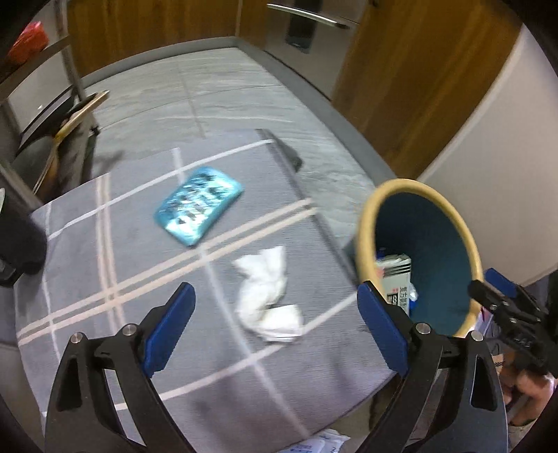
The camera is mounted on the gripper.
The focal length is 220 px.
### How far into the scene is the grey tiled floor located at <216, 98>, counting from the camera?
730 mm

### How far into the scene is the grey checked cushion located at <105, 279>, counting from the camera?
182 mm

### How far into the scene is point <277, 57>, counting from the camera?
783 mm

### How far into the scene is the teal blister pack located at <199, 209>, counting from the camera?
233 mm

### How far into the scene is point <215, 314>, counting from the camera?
192 mm

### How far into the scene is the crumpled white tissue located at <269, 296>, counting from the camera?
199 mm

